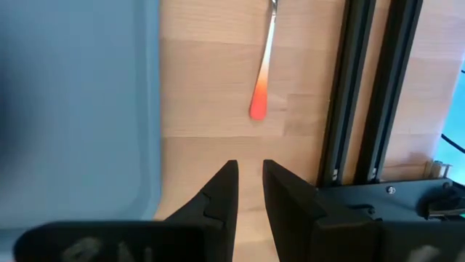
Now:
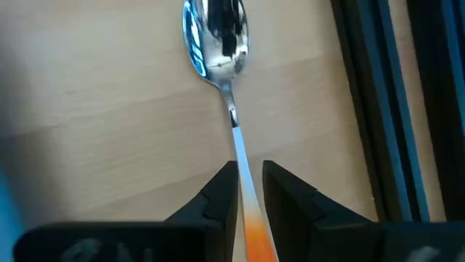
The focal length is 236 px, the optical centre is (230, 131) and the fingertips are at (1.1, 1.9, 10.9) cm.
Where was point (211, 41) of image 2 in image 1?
out of view
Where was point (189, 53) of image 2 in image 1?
out of view
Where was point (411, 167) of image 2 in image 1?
[354, 91]
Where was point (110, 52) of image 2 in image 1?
out of view
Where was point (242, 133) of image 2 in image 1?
[273, 30]
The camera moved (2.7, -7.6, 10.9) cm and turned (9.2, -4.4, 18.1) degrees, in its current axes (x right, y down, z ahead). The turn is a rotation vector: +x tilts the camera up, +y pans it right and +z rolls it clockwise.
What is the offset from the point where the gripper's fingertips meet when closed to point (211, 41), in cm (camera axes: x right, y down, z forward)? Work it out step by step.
Match in image 1: out of view, so can't triangulate
Depth ≈ 12.1 cm
Right of the camera = (x - centre x) · depth / focal length = (211 - 230) · 12.1 / 236 = -1.0 cm
Down from the camera = (y - centre y) · depth / focal length = (41 - 131) · 12.1 / 236 = -4.6 cm
Offset = (right, down, depth) - fingertips = (-1.0, -4.6, 12.1) - (1.1, 1.9, 10.9) = (-2.1, -6.5, 1.2) cm
Between the fingers? no
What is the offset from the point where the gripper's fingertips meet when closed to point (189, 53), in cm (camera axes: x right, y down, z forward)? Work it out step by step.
Match in image 1: out of view, so can't triangulate
Depth ≈ 12.1 cm
Right of the camera = (x - centre x) · depth / focal length = (189 - 230) · 12.1 / 236 = -2.1 cm
Down from the camera = (y - centre y) · depth / focal length = (53 - 131) · 12.1 / 236 = -4.0 cm
Offset = (right, down, depth) - fingertips = (-2.1, -4.0, 12.1) - (1.1, 1.9, 10.9) = (-3.2, -5.9, 1.2) cm
Between the fingers? no
